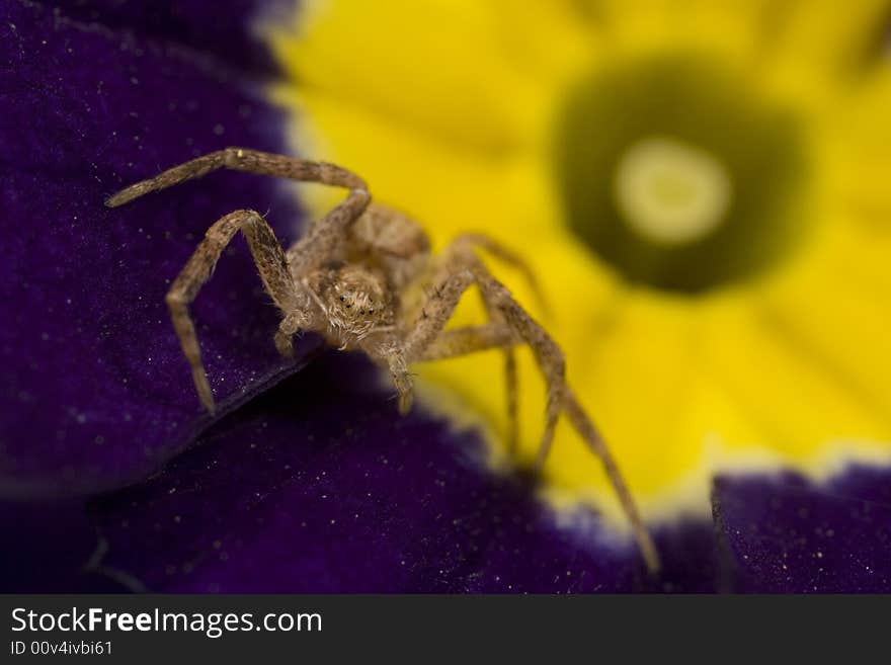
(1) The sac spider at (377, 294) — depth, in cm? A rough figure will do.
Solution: 4
